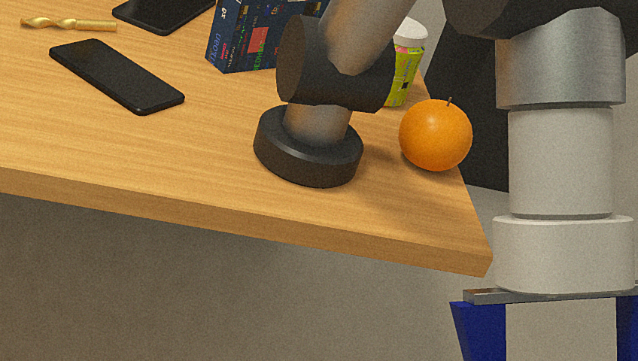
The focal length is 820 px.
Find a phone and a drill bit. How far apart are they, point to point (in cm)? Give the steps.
Phone: pixel (117, 77), depth ≈ 85.1 cm
Drill bit: pixel (71, 24), depth ≈ 92.2 cm
Difference in the image plane ≈ 9.7 cm
Depth difference = 92.2 − 85.1 = 7.1 cm
Distance = √(difference in the image plane² + depth difference²) = √(9.7² + 7.1²) = 12.0 cm
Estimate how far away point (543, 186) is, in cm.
39.9
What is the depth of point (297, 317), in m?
1.65
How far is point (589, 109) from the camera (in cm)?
39.5
